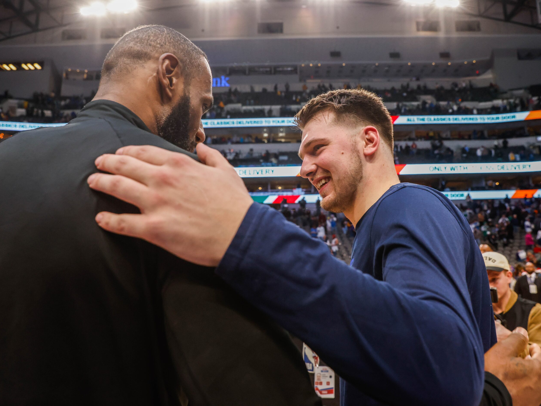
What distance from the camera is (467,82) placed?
29.4 metres

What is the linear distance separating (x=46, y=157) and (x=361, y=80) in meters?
31.7

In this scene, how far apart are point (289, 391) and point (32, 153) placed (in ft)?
2.61

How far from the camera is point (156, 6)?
999 inches

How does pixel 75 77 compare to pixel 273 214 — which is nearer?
pixel 273 214

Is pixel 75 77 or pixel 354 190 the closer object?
pixel 354 190

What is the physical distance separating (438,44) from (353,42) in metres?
6.24

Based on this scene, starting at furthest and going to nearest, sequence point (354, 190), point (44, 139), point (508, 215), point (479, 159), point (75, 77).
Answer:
point (75, 77), point (479, 159), point (508, 215), point (354, 190), point (44, 139)

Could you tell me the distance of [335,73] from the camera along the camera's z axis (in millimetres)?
29467

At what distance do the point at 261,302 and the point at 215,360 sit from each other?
5.9 inches

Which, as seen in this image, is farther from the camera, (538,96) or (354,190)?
(538,96)

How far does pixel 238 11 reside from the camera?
25966mm

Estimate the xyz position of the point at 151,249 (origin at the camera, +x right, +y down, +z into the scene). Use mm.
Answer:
(-257, 100, 762)

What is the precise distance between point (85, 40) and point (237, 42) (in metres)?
11.2

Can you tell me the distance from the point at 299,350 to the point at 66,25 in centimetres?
3226

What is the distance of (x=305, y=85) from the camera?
29.1 m

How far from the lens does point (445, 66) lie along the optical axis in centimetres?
2853

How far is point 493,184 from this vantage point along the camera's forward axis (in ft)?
77.4

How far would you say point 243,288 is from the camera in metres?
0.65

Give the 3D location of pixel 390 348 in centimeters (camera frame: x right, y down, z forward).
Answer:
(21, 26, 64)

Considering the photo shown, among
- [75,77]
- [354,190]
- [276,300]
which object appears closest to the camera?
[276,300]

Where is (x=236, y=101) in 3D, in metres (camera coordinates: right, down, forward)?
(-2.68, -8.10, 28.18)

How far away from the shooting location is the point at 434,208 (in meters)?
1.02
